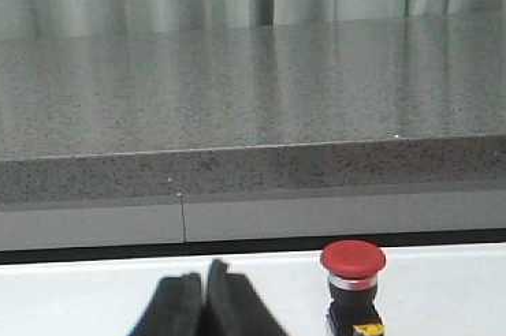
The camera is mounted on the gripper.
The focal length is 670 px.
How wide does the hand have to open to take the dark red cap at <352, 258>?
I'd estimate 3.7 centimetres.
